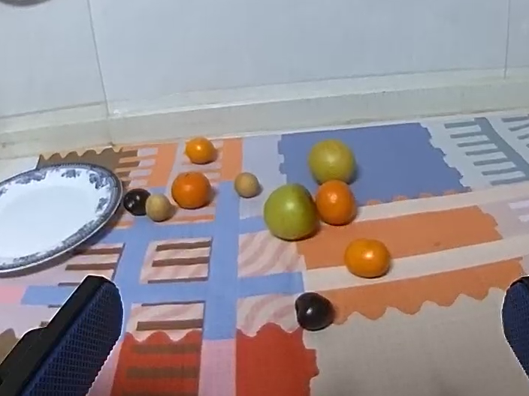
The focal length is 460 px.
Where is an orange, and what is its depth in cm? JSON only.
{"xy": [337, 205], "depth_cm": 41.1}
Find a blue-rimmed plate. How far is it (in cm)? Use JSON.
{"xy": [36, 215], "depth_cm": 44.7}
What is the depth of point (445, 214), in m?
0.429
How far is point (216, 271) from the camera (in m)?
0.371
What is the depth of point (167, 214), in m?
0.439
